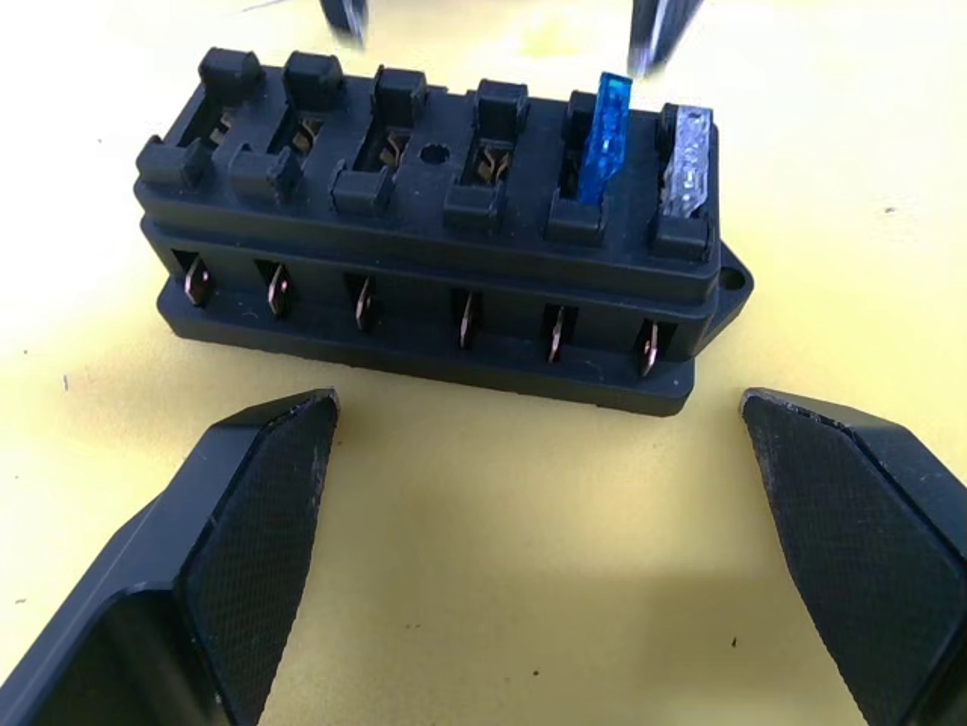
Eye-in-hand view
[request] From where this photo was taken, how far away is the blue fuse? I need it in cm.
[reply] 8.6cm.
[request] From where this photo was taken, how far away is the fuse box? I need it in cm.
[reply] 8.4cm.
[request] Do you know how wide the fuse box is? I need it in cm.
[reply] 4.7cm.
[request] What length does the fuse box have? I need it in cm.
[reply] 10.2cm.
